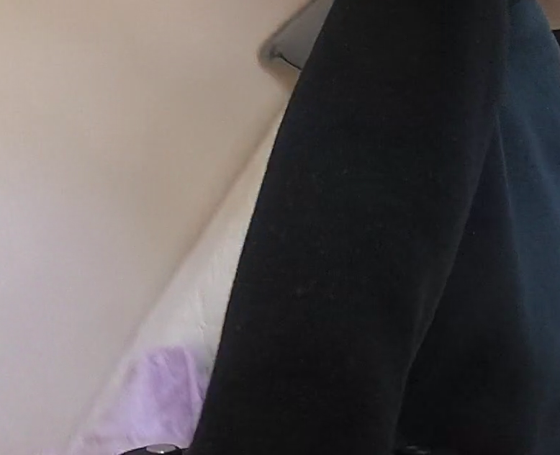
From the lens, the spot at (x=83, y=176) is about 1122 millimetres away.
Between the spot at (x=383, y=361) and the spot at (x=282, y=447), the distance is 26 millimetres.
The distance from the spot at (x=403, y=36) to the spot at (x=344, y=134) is 35 millimetres.
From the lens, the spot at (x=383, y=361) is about 100 millimetres away.
